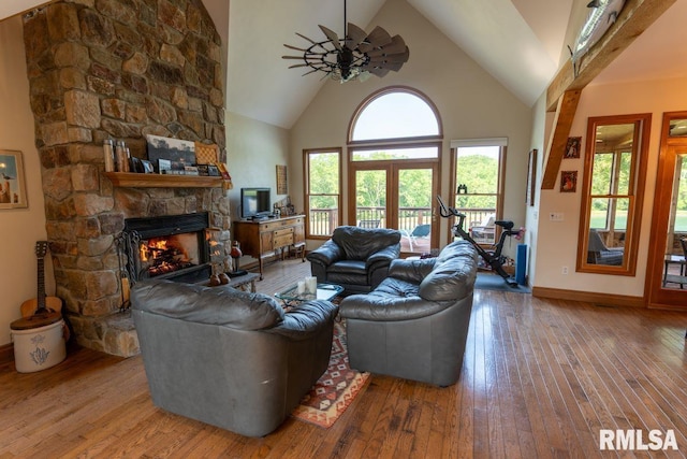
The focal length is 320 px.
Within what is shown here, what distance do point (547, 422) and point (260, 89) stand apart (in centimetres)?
586

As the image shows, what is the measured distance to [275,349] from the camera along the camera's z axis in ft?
5.94

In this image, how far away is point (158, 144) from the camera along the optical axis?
11.7 feet

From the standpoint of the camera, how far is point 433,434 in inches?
78.8

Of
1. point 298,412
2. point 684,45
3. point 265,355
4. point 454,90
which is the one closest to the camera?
point 265,355

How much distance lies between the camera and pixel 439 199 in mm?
5754

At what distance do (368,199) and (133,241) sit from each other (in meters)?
4.62

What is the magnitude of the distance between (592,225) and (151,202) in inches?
215

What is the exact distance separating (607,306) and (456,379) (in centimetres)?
299

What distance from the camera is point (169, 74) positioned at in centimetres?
378

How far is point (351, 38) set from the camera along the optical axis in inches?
122

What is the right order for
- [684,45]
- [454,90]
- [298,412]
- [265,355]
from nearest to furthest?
[265,355], [298,412], [684,45], [454,90]

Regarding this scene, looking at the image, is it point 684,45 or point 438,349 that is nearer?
point 438,349

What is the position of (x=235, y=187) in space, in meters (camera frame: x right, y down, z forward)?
(-1.94, -0.75, 5.85)

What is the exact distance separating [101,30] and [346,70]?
2.34m

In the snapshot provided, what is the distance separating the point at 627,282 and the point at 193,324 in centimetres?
507

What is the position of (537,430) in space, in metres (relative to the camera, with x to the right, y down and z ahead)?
(1.21, 1.26, 2.04)

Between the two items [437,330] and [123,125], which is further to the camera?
[123,125]

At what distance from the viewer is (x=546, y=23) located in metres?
3.21

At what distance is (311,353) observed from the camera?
218cm

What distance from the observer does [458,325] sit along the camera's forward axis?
93.0 inches

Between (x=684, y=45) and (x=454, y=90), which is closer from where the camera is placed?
(x=684, y=45)

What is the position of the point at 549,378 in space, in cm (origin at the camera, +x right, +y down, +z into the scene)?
(163, 119, 258)
